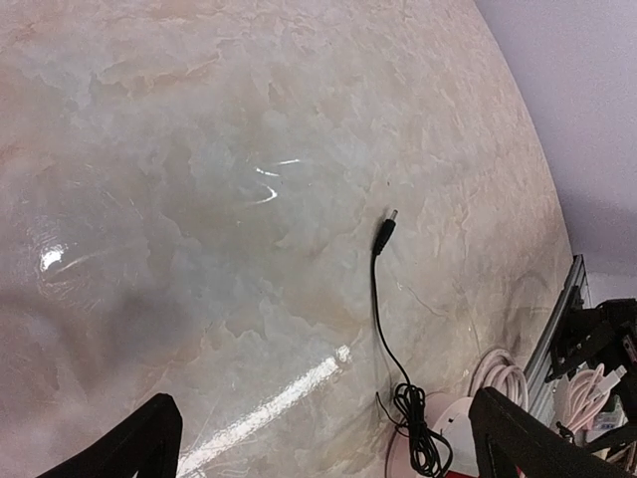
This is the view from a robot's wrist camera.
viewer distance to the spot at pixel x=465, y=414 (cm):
22
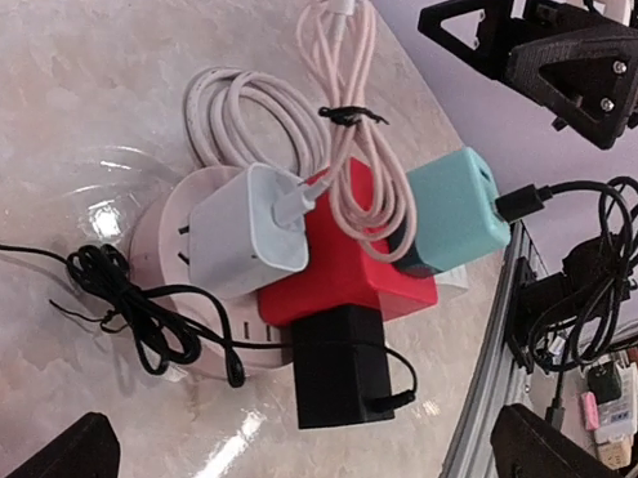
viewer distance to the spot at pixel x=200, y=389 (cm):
20
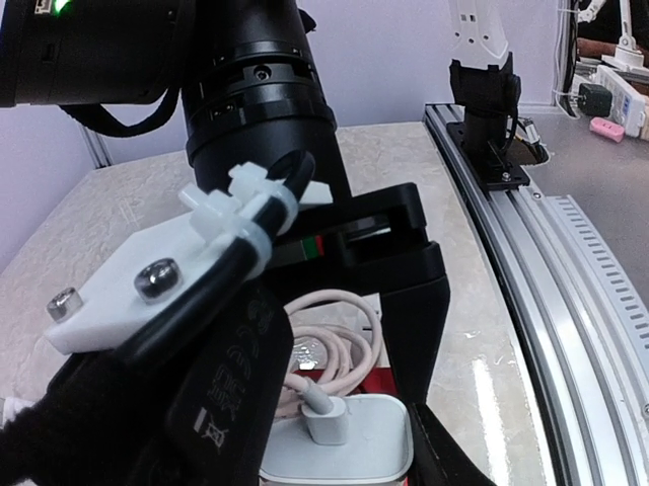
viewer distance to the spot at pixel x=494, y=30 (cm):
33
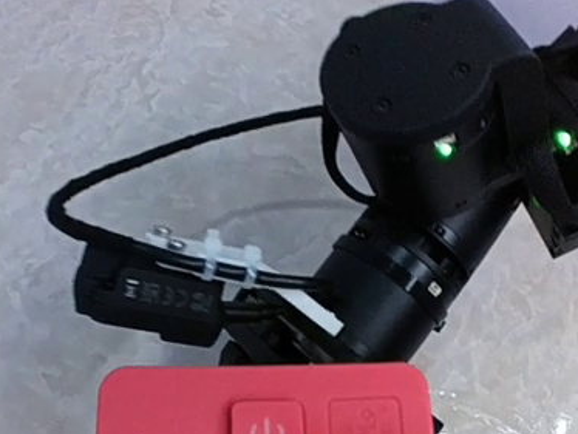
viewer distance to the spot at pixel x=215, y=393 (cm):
8
